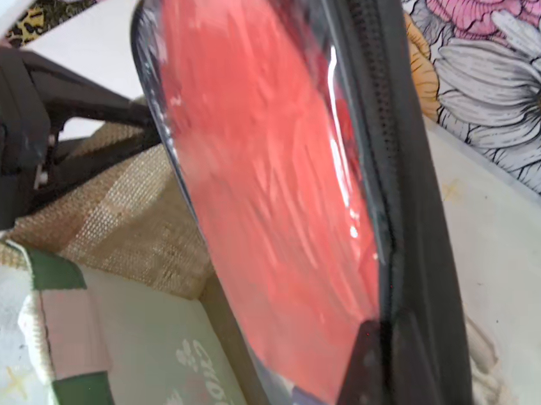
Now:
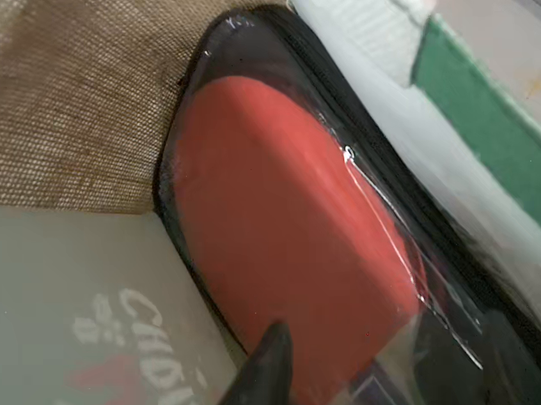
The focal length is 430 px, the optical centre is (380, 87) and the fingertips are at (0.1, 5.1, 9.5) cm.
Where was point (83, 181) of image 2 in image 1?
[167, 273]
